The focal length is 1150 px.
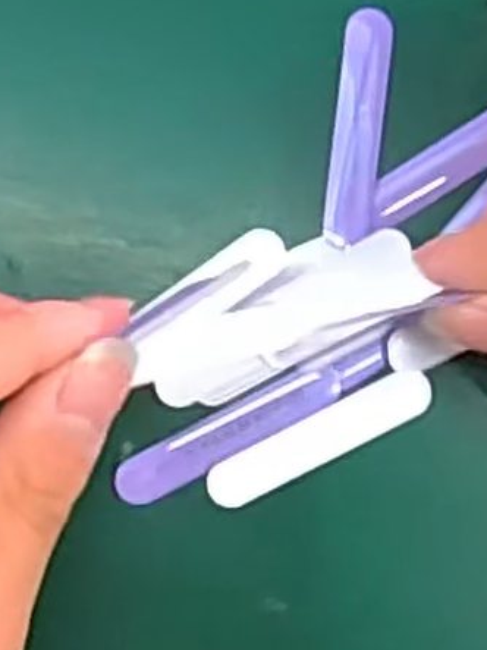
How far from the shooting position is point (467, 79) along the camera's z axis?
0.816ft

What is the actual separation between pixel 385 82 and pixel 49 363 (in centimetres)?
9.5

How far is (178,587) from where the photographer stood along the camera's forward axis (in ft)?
0.800

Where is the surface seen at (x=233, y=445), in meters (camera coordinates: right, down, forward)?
(-0.002, 0.025, 0.244)

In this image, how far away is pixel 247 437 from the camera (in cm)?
24.3

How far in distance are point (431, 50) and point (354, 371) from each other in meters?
0.072

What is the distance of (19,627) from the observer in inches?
8.07

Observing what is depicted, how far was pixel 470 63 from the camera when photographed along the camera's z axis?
0.249 m

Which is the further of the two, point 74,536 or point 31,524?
point 74,536

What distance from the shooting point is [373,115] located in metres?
0.246

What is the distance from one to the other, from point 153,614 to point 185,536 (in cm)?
1.8

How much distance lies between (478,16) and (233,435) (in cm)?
10.5

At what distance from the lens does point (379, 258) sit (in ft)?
0.797

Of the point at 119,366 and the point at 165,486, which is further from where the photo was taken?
the point at 165,486

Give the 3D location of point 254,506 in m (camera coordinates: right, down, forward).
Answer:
(0.002, 0.039, 0.244)

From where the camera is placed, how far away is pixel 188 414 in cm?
24.3

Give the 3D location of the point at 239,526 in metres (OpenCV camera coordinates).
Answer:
(-0.001, 0.043, 0.244)

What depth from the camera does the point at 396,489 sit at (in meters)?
0.245

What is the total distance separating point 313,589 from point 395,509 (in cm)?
2.4
